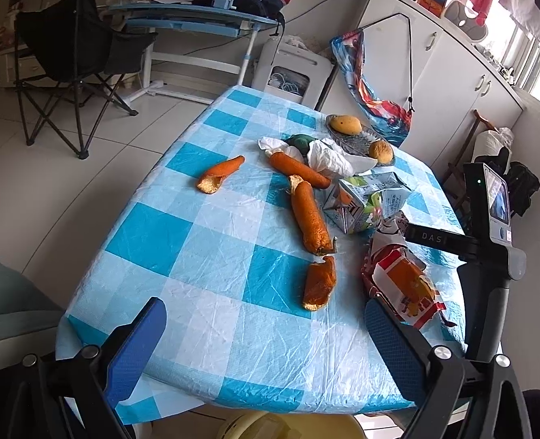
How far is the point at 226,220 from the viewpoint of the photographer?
21.8 cm

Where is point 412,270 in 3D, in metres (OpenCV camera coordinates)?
(0.127, 0.044, 0.192)

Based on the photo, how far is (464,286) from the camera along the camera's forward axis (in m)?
0.21

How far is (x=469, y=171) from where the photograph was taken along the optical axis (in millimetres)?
195

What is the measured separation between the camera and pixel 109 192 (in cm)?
71.8

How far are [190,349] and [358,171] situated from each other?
28.4 cm

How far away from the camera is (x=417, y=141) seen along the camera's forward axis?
1.23 metres

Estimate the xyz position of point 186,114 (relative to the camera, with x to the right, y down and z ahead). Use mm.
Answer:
(-438, -562, 1188)

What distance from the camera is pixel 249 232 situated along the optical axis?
21.7 centimetres

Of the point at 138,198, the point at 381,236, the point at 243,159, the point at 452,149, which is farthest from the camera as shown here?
the point at 452,149

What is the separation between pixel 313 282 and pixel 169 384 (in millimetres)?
130

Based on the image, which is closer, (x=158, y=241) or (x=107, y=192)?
(x=158, y=241)

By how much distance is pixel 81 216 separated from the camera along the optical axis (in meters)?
0.62

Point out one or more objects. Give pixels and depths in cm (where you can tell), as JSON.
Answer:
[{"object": "phone", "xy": [488, 218]}, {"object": "red-and-white snack wrapper", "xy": [404, 286], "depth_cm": 19.0}, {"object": "folding chair", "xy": [63, 60]}, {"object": "longest", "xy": [308, 218], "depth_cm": 22.9}, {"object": "blue-and-white checked table", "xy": [193, 246], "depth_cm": 18.9}, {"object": "light blue milk carton", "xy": [367, 201], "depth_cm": 24.5}]

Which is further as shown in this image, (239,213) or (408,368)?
(239,213)

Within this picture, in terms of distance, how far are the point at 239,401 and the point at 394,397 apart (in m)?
0.12

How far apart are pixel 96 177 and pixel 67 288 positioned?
436 mm

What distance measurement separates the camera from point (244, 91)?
441mm
